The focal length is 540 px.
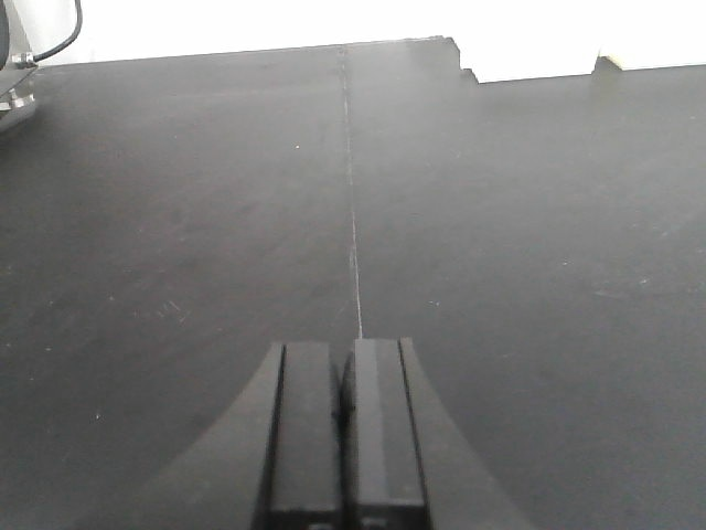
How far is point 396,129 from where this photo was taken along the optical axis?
0.530 metres

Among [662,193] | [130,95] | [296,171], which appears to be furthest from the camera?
[130,95]

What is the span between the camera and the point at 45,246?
40.6cm

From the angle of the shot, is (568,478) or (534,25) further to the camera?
(534,25)

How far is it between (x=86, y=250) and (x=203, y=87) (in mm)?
331

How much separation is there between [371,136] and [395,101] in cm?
9.0

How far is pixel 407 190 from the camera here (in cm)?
43.5

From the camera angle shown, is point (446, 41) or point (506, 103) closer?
point (506, 103)

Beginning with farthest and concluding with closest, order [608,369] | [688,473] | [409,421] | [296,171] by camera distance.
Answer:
[296,171], [608,369], [688,473], [409,421]

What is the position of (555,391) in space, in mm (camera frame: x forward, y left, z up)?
(271, -106, -75)

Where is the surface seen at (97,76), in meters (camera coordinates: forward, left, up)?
(0.727, 0.322, 0.217)

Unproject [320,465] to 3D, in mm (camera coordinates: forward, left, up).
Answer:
(79, 3, -33)

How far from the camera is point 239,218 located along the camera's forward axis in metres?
0.420

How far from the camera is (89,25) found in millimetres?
774

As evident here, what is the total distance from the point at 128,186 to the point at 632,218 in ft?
1.315

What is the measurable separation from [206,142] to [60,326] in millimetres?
255

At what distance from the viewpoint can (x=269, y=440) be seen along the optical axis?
3.19 inches

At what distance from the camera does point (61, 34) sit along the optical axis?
772 millimetres

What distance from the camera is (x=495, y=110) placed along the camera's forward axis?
54.7 cm

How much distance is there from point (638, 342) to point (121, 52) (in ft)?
2.502

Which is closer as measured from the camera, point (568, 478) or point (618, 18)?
point (568, 478)

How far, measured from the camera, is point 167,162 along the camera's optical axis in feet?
1.666

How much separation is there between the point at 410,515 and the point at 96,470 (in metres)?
0.229
